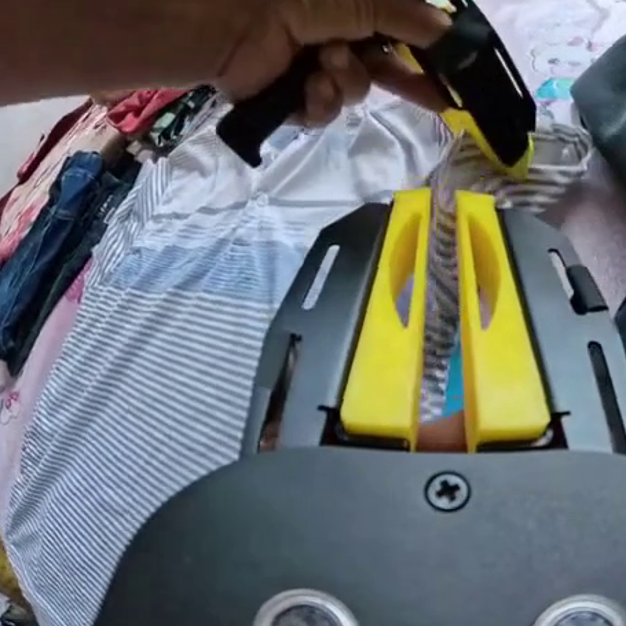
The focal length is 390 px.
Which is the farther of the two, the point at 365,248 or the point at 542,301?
the point at 365,248

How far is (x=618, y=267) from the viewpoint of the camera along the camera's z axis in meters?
0.205

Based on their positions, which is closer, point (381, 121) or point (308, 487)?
point (308, 487)

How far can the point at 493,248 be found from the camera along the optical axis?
84 mm

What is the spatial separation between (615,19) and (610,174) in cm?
27.4

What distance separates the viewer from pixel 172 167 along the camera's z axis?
59.6 centimetres

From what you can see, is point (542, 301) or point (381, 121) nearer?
point (542, 301)

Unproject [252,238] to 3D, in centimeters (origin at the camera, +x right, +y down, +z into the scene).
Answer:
(-6.8, -7.8, 42.9)

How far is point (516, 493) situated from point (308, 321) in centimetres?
5.1

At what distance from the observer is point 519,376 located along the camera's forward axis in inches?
2.57

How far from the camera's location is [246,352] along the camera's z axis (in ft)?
1.174

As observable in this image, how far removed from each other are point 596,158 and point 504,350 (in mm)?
281

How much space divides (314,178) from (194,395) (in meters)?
0.256

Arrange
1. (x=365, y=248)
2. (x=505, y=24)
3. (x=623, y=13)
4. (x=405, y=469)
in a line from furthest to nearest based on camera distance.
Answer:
1. (x=505, y=24)
2. (x=623, y=13)
3. (x=365, y=248)
4. (x=405, y=469)

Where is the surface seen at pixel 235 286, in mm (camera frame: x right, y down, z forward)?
(-79, -24, 408)

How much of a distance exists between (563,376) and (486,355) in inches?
0.60

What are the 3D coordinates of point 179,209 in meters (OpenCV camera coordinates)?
(-0.198, -0.135, 0.550)

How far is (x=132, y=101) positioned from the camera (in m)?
0.642

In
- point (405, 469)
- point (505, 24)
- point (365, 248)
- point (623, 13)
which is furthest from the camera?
point (505, 24)

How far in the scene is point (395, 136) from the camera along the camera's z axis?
0.381m

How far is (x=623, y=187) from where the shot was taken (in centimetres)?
21.7

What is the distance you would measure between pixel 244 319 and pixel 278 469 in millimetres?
325

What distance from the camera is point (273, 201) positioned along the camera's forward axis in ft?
1.456
